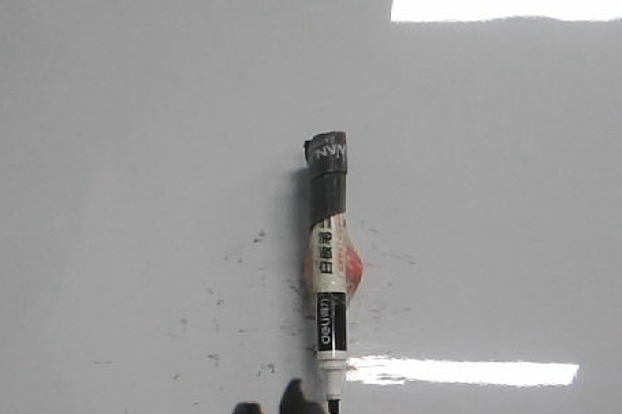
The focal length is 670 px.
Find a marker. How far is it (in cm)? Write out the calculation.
Position in the image: (327, 149)
Endpoints: (306, 274), (346, 273)
Span in the image = sqrt((346 - 306)^2 + (274 - 273)^2) = 40 px
Actual span ≈ 2.0 cm
Distance from the camera = focal length * actual span / span in the image = 670 * 2.0 / 40 = 33.5 cm
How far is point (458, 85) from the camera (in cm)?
36.1
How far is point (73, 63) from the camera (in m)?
0.366
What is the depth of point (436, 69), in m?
0.362
